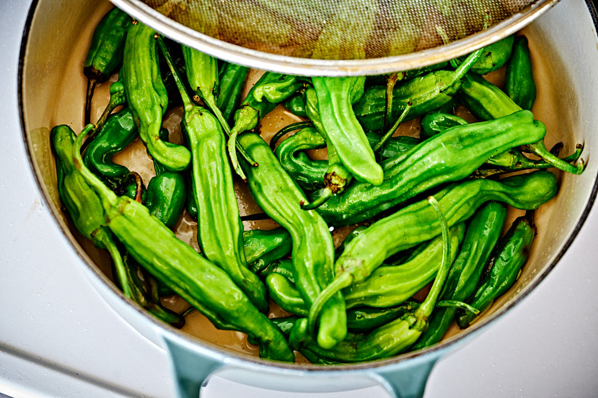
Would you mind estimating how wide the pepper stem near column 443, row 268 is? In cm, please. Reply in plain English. The pepper stem near column 443, row 268 has a width of 0.3 cm.
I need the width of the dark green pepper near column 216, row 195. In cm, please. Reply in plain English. In reality, the dark green pepper near column 216, row 195 is 1.5 cm wide.
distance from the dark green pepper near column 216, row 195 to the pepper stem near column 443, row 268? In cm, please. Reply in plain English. Going straight from the dark green pepper near column 216, row 195 to the pepper stem near column 443, row 268 covers 9.2 cm.
